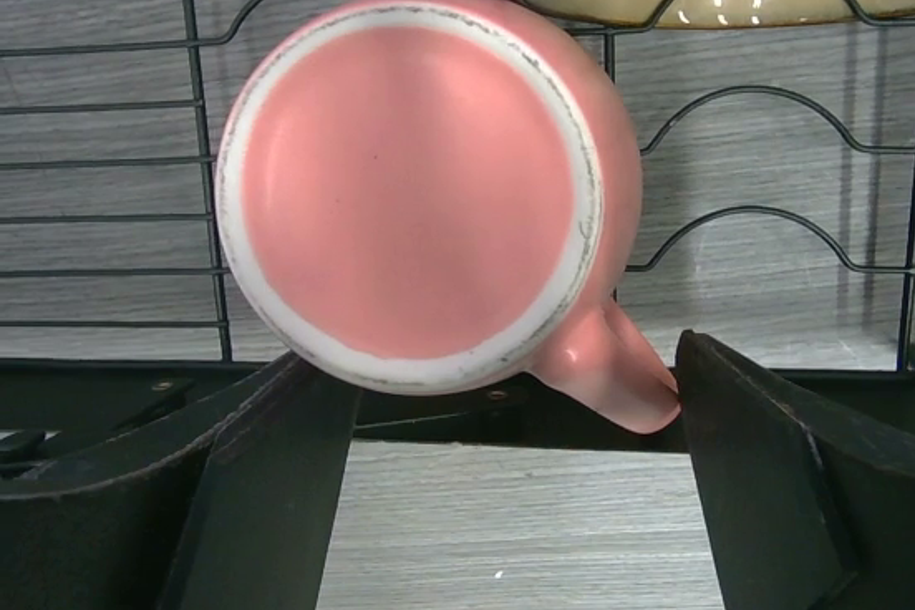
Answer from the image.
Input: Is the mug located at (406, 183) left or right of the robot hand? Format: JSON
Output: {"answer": "left"}
